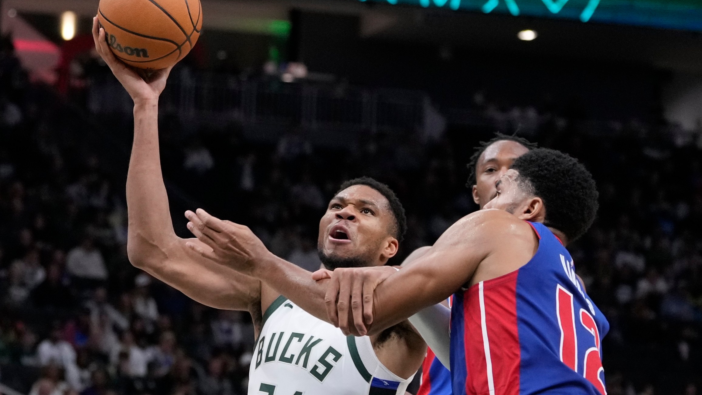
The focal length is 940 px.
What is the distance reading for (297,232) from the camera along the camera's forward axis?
13368 millimetres

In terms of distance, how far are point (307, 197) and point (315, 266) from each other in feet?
6.45

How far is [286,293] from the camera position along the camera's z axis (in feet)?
9.62

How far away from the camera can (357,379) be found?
3.52m

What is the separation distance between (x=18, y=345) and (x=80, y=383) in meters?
0.88

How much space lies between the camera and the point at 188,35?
12.5ft

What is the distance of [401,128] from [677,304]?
18.7 feet

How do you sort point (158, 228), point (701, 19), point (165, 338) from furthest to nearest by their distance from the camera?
point (701, 19) > point (165, 338) > point (158, 228)

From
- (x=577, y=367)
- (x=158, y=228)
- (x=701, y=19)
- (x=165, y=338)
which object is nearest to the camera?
(x=577, y=367)

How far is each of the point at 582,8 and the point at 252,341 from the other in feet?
20.7

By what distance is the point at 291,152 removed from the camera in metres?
15.6

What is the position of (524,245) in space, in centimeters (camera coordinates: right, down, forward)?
(51, 14, 277)

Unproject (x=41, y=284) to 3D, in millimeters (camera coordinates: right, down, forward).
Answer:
(-3770, 1060, 11401)

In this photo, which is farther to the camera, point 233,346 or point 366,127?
point 366,127

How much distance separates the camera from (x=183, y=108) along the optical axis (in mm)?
16206

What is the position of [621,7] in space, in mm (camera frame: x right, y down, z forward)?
(3772, -2647, 13013)

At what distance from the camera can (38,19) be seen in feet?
67.8

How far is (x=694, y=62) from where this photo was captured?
1880cm

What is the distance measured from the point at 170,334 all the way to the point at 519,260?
8.92 meters

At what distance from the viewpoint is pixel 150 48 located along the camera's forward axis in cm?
362

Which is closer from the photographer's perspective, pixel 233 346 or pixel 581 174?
pixel 581 174

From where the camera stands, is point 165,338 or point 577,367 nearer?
point 577,367

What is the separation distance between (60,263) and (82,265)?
11.6 inches
